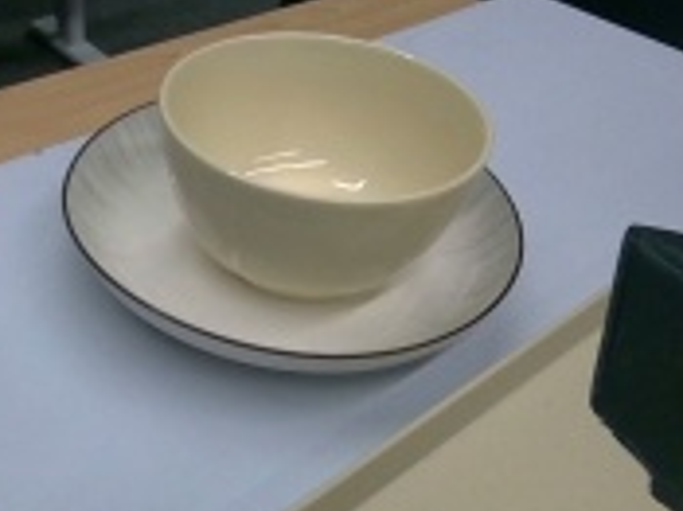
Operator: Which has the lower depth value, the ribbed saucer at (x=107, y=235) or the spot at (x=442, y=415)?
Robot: The spot at (x=442, y=415).
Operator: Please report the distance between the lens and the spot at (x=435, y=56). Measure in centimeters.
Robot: Approx. 54.0 cm.
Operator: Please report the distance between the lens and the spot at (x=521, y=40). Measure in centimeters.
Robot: Approx. 57.1 cm.
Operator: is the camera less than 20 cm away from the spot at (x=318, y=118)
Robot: No.
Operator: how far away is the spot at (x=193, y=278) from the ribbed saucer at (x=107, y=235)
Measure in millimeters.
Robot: Approx. 39 mm.
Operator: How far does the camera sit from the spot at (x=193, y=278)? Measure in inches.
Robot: Approx. 13.2 in.
